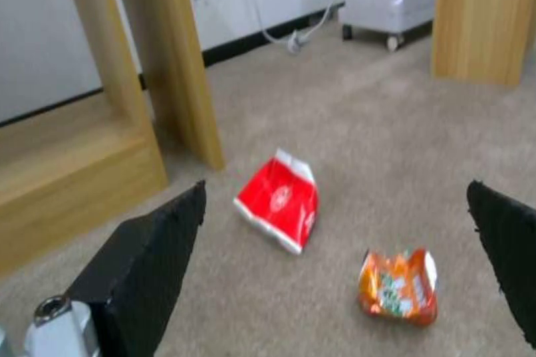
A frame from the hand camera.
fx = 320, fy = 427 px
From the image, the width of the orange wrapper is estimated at 8.9 cm.
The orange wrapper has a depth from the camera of 39.3 cm.
